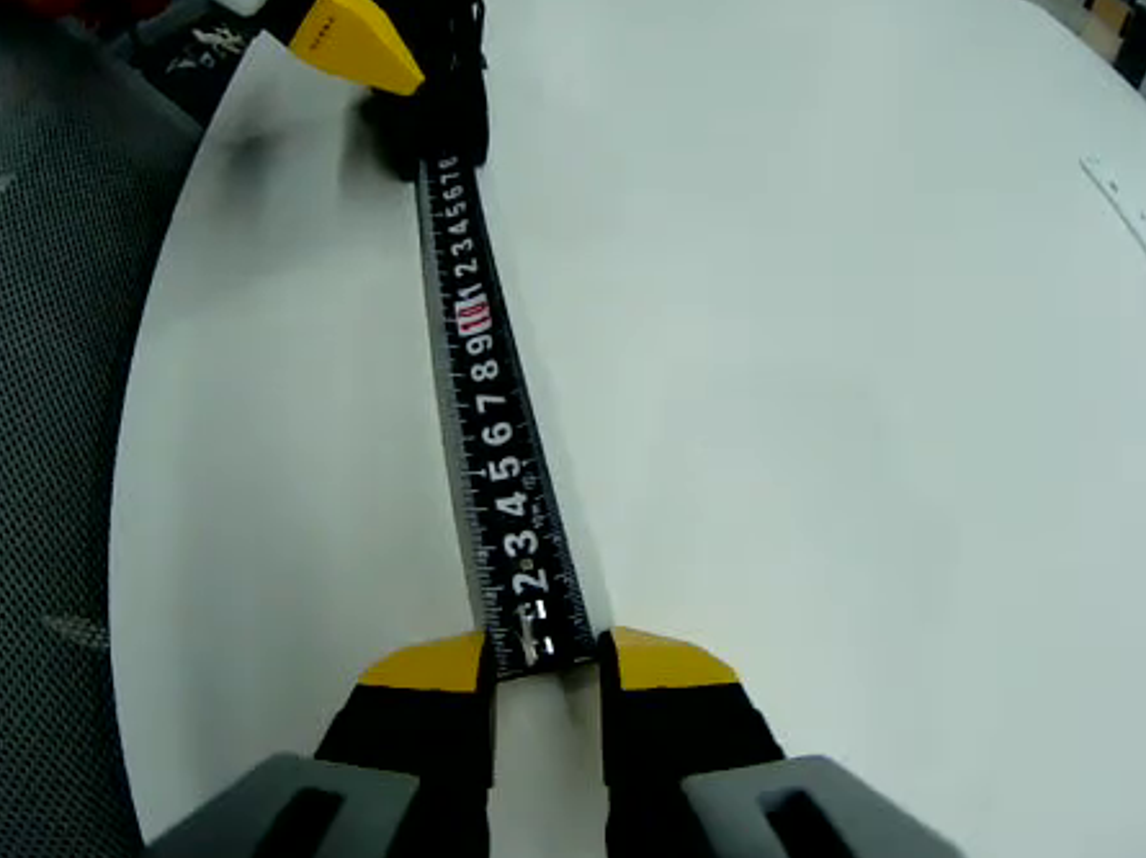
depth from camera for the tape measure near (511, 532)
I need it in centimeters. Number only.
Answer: 12.6
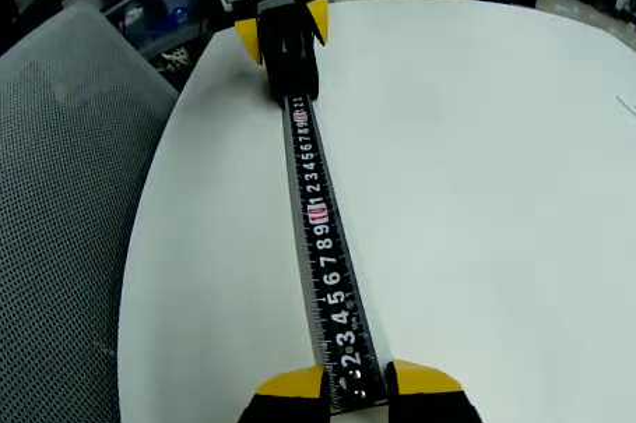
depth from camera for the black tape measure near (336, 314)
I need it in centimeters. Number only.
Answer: 12.6
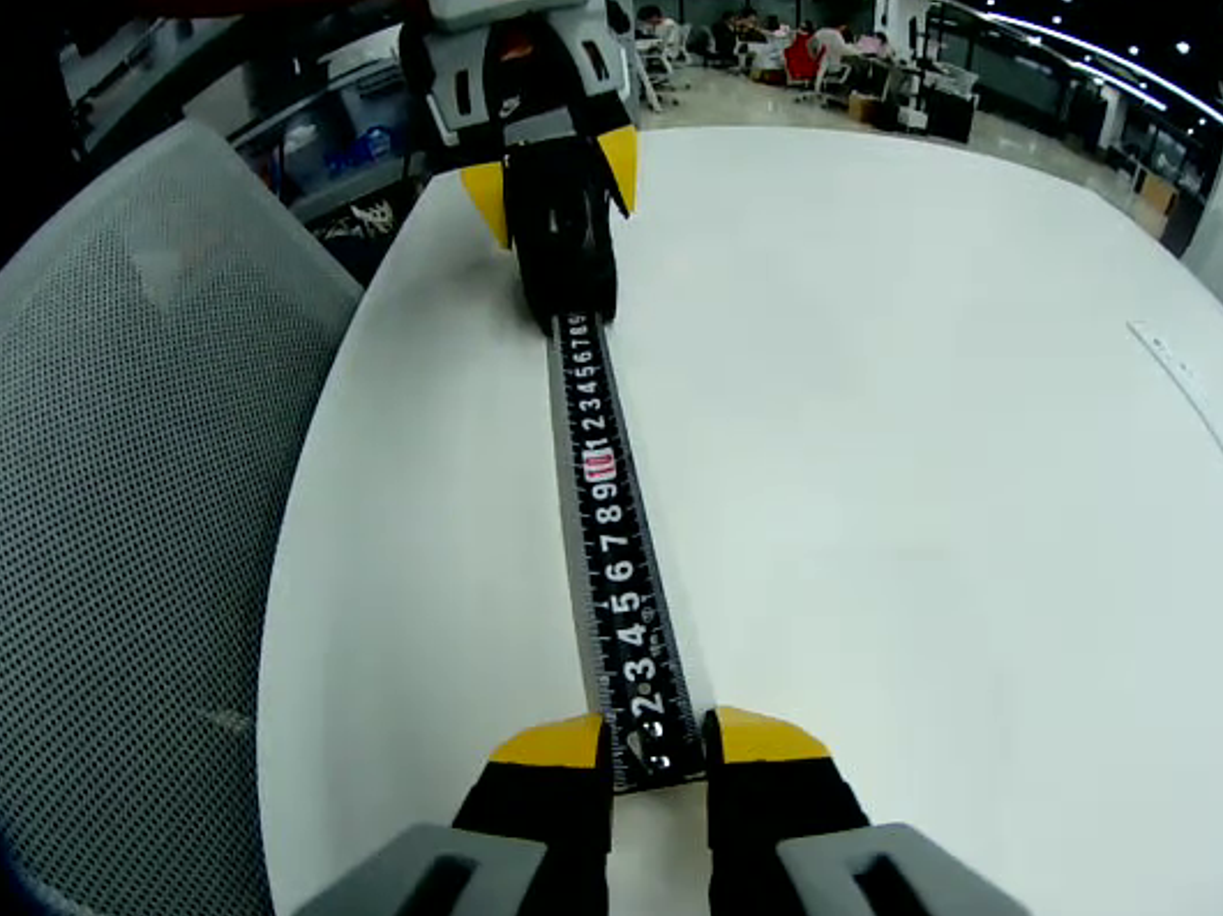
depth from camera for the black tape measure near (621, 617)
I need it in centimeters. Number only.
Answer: 13.0
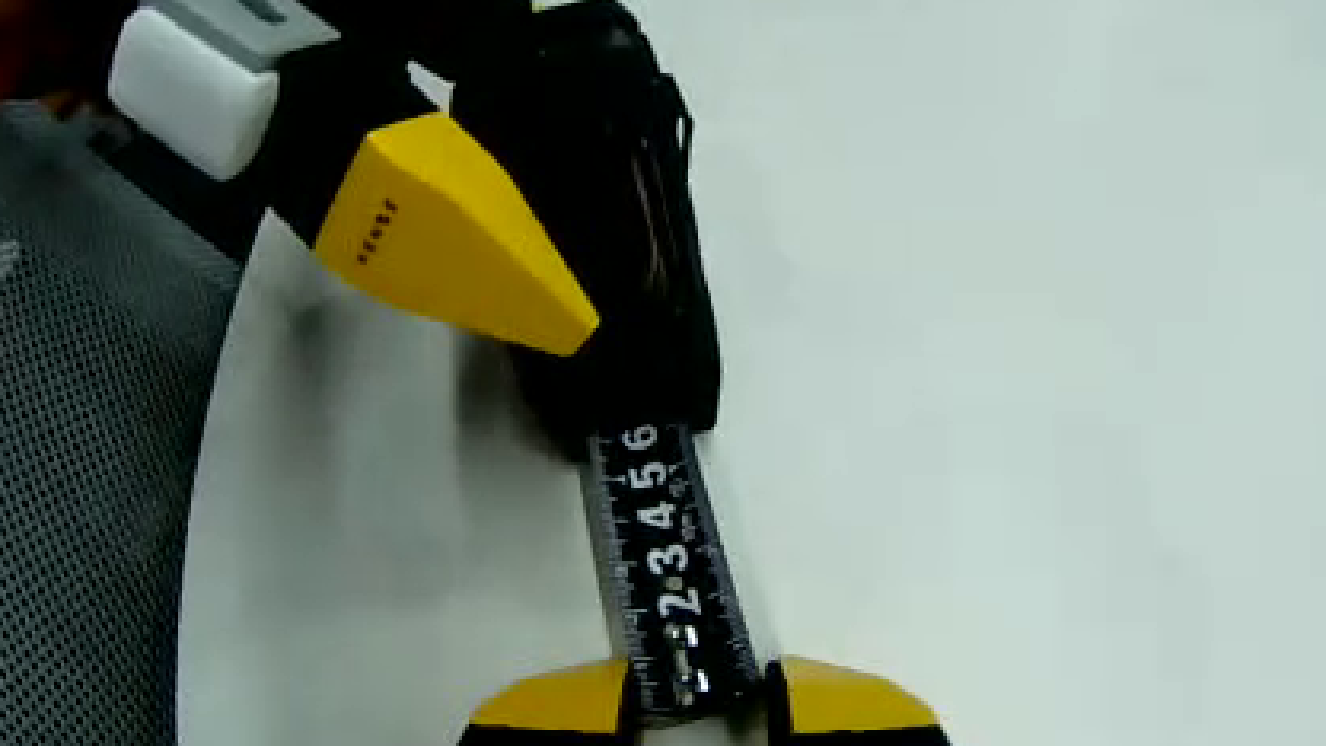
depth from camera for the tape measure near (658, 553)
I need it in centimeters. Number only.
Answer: 12.6
